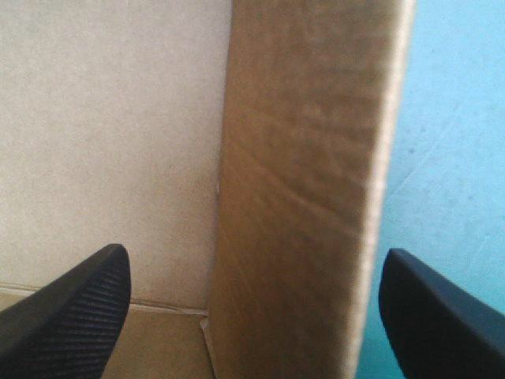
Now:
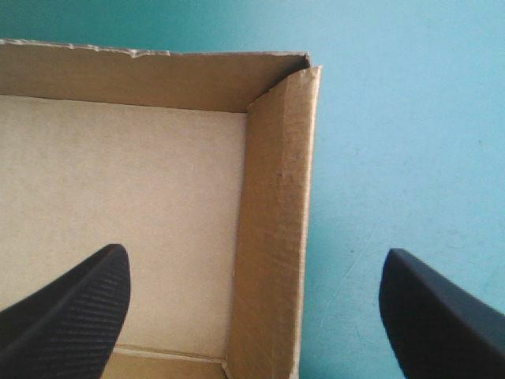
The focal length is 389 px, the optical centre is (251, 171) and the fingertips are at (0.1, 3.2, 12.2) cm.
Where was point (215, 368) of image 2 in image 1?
[185, 326]
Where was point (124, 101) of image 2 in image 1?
out of view
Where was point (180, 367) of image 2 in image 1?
[132, 323]
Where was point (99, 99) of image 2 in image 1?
out of view
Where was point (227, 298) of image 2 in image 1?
[205, 225]
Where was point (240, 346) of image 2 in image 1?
[224, 314]
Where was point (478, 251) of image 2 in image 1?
out of view
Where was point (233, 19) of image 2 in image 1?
out of view
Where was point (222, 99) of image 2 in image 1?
out of view
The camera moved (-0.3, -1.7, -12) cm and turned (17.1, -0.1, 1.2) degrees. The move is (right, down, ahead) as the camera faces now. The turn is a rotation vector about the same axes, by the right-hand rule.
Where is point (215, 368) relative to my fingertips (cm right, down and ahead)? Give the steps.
Same point in image 1: (185, 326)
Lens distortion: small
Without the rotation = (185, 326) rotated by (-17.1, 0.1, -1.2) degrees = (178, 486)
Parallax in y = 486 - 368 = 118 px
Pixels from centre = 486 - 171 = 315 px
Depth = (focal length · move down - pixels from centre · move ahead) / parallax = (389 · (-1.7) - 315 · (-12)) / 118 = (-661.3 - (-3780)) / 118 = 3118.7 / 118 = 26.4 cm
Right of the camera ≈ -2.4 cm
Down from the camera ≈ 13.2 cm
Offset = (right, down, depth) - fingertips = (-2.4, 13.2, 26.4) - (0.1, 3.2, 12.2) = (-2.5, 10.0, 14.2) cm
Would closing now pinch that exact spot? no
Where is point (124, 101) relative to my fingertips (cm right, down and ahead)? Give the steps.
Same point in image 1: out of view, so can't triangulate
Depth by eye ≈ 28.0 cm
Right of the camera = (x - centre x) · depth / focal length = (124 - 251) · 28.0 / 389 = -9.1 cm
Down from the camera = (y - centre y) · depth / focal length = (101 - 171) · 28.0 / 389 = -5.0 cm
Offset = (right, down, depth) - fingertips = (-9.1, -5.0, 28.0) - (0.1, 3.2, 12.2) = (-9.2, -8.2, 15.8) cm
Would closing now pinch that exact spot? no
